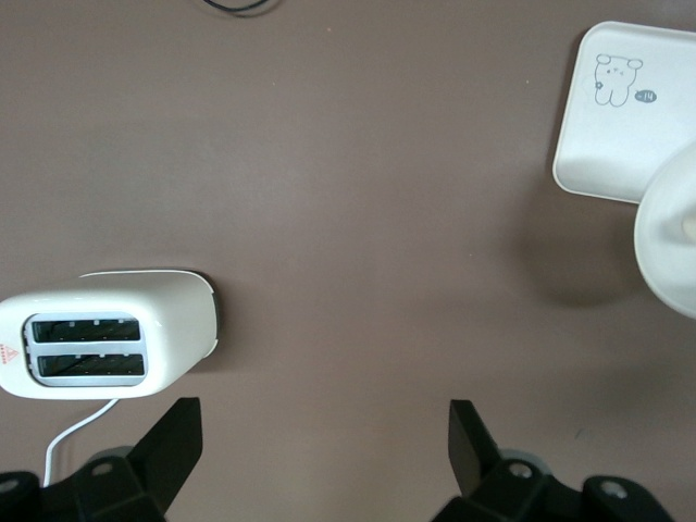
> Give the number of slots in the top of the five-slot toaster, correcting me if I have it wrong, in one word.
Two
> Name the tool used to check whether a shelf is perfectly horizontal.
a spirit level
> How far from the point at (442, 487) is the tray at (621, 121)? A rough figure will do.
23 inches
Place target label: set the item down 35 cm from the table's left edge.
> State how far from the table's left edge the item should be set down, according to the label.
35 cm
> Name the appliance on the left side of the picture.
a toaster
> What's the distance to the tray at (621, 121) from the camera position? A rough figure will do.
22 inches
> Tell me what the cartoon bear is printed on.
the white tray
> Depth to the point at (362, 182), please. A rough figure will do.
23 inches
